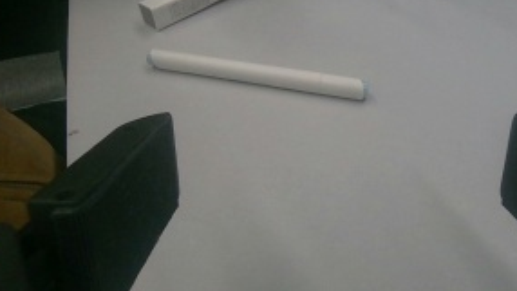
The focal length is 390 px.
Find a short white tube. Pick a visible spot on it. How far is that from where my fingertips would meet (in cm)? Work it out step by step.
Where the fingertips would meet: at (329, 129), depth ~ 11.2 cm
Short white tube: at (308, 82), depth ~ 24.1 cm
Forward = object depth - fingertip depth = 24.1 - 11.2 = 12.9 cm
Right of the fingertips ~ -0.3 cm
Down from the fingertips ~ -2.1 cm
Straight-line distance = sqrt(forward**2 + right**2 + down**2) = sqrt(12.9**2 + (-0.3)**2 + (-2.1)**2) = 13.1 cm
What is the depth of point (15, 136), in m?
0.247
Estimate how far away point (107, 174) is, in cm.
6.5
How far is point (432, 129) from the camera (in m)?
0.224
